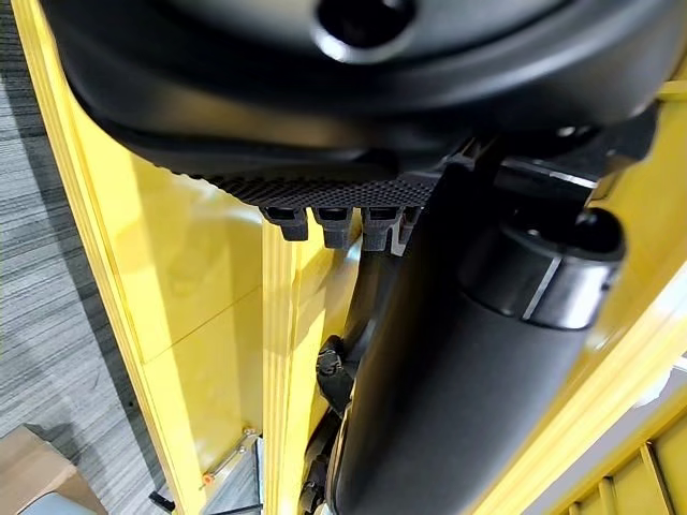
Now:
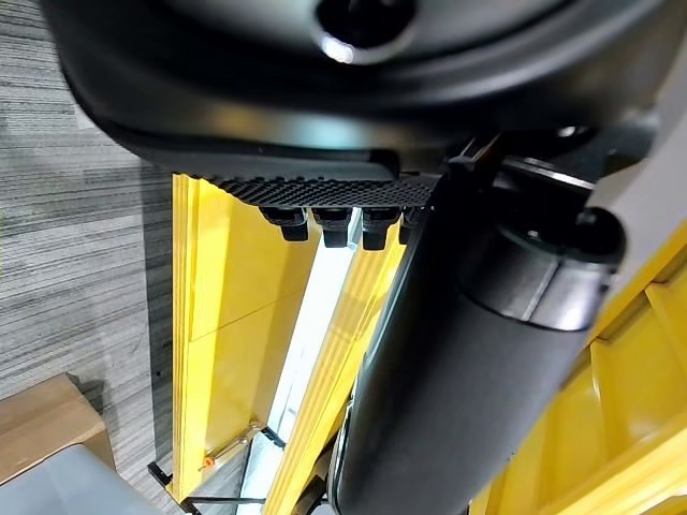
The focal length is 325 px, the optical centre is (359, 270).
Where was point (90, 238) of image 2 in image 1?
[6, 279]
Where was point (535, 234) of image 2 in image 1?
on the gripper
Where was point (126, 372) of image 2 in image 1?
[93, 410]
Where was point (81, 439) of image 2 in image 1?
[51, 487]
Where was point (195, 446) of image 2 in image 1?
[188, 467]
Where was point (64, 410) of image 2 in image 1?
[29, 461]
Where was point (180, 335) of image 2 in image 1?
[131, 359]
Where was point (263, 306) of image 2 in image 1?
[221, 312]
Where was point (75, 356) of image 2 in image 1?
[29, 405]
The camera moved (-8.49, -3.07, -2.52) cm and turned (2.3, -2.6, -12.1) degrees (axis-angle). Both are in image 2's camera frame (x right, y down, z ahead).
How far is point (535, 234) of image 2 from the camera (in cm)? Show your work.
Same point in image 1: it moves with the camera, so can't triangulate
Depth by eye: about 4.4 cm
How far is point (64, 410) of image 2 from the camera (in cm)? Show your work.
Same point in image 1: (29, 461)
Lens distortion: too large to triangulate
Depth by eye: about 69.5 cm
